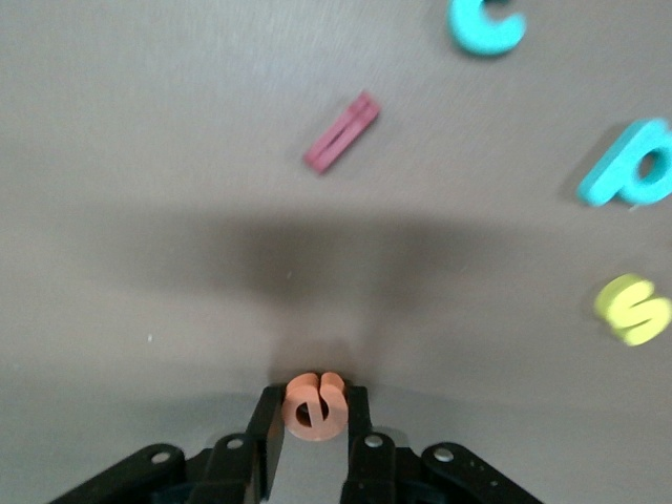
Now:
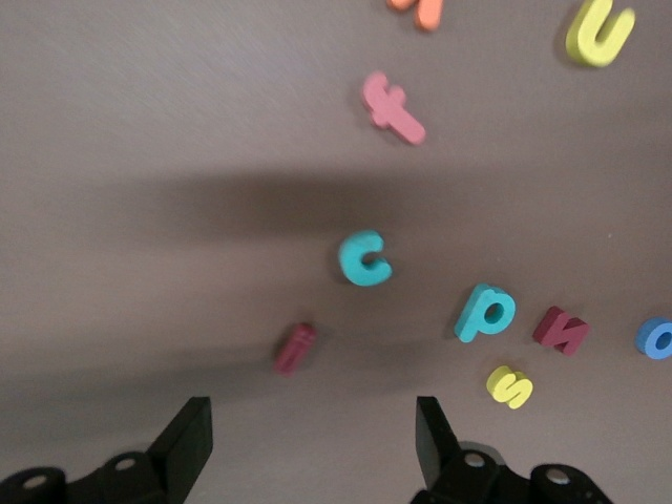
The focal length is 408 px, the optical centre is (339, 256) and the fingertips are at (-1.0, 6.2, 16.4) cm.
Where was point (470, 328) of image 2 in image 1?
[609, 181]
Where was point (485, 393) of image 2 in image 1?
[592, 311]
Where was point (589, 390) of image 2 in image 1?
out of view
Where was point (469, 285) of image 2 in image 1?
[623, 117]
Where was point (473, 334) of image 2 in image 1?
[609, 194]
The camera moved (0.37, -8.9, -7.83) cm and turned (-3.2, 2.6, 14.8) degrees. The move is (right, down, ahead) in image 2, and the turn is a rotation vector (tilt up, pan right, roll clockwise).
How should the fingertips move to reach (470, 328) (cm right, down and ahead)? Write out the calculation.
In image 1: (609, 181)
Lens distortion: small
Corrected for the turn = (609, 181) rotated by (3.2, -2.6, -14.8) degrees = (557, 96)
Disparity in y = 96 − 328 = -232 px
Pixels from centre = 96 − 256 = -160 px
Depth = (focal length × move down − pixels from centre × move ahead) ÷ disparity = (408 × (-8.9) − (-160) × (-7.83)) ÷ (-232) = (-3631.2 − 1252.8) ÷ (-232) = -4884 ÷ (-232) = 21.1 cm
Right of the camera = (x − centre x) × depth ÷ focal length = (470 − 339) × 21.1 ÷ 408 = 6.8 cm
Down from the camera = (y − centre y) × depth ÷ focal length = (328 − 256) × 21.1 ÷ 408 = 3.7 cm
From the fingertips = (right, down, depth) − fingertips = (6.8, 3.7, 21.1) − (-1.0, 6.2, 16.4) = (7.8, -2.5, 4.7) cm
Between the fingers? no
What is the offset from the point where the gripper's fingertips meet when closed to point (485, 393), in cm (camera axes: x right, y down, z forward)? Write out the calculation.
In image 1: (592, 311)
Lens distortion: small
Corrected for the turn = (592, 311) rotated by (3.2, -2.6, -14.8) degrees = (569, 225)
Disparity in y = 225 − 393 = -168 px
Pixels from centre = 225 − 256 = -31 px
Depth = (focal length × move down − pixels from centre × move ahead) ÷ disparity = (408 × (-8.9) − (-31) × (-7.83)) ÷ (-168) = (-3631.2 − 242.73) ÷ (-168) = -3873.93 ÷ (-168) = 23.1 cm
Right of the camera = (x − centre x) × depth ÷ focal length = (485 − 339) × 23.1 ÷ 408 = 8.3 cm
Down from the camera = (y − centre y) × depth ÷ focal length = (393 − 256) × 23.1 ÷ 408 = 7.8 cm
From the fingertips = (right, down, depth) − fingertips = (8.3, 7.8, 23.1) − (-1.0, 6.2, 16.4) = (9.3, 1.6, 6.7) cm
Between the fingers? no
